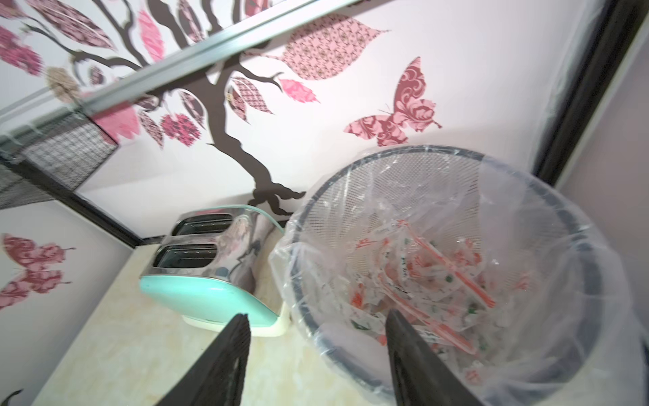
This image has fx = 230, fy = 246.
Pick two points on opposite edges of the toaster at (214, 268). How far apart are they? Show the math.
Real span ~ 24.0 cm
Edge pixels: (214, 207), (214, 330)
Span in pixels = 330 - 207 = 123 px
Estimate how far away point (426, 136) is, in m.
0.47
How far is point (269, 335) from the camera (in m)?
0.43
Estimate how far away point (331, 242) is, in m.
0.30
